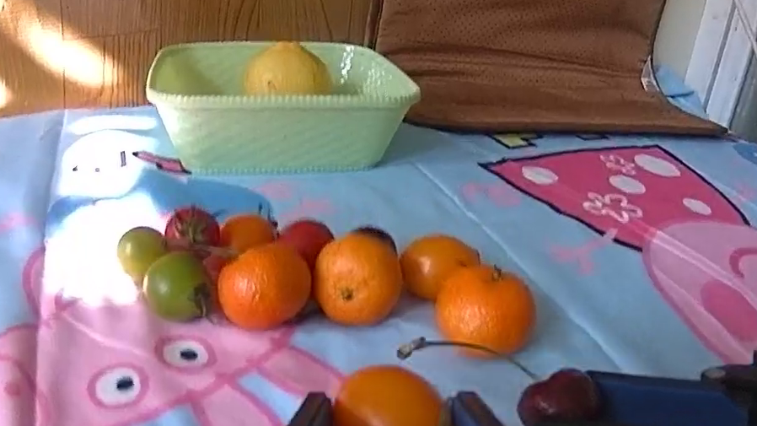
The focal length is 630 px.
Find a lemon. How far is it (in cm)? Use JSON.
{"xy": [284, 68], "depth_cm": 41.8}
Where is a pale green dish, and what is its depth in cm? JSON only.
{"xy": [218, 129], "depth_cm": 34.9}
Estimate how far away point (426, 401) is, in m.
0.141
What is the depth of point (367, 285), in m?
0.253
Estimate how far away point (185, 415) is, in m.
0.210
